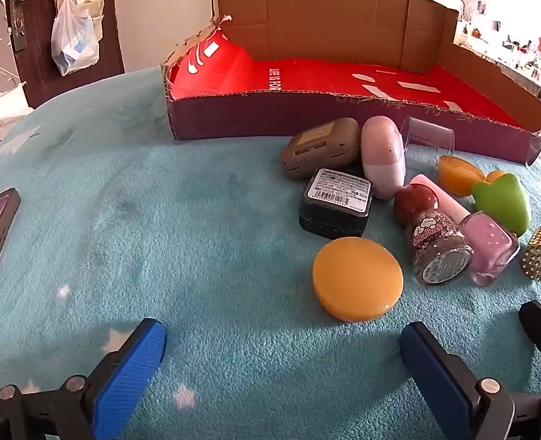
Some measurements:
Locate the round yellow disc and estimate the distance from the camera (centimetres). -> x=358, y=285, 10.2 cm
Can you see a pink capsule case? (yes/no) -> Yes.
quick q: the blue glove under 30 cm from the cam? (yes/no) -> This image doesn't seem to have a blue glove in it.
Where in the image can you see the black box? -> x=337, y=202
